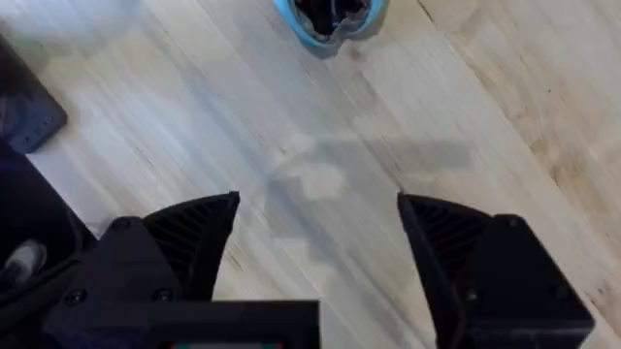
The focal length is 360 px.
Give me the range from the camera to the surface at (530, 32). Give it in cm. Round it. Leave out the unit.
37
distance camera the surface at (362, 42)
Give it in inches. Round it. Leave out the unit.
15
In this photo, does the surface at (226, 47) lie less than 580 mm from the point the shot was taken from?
yes
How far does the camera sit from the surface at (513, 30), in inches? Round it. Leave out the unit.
14
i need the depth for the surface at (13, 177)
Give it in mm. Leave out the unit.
415
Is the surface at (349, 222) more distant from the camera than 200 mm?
yes
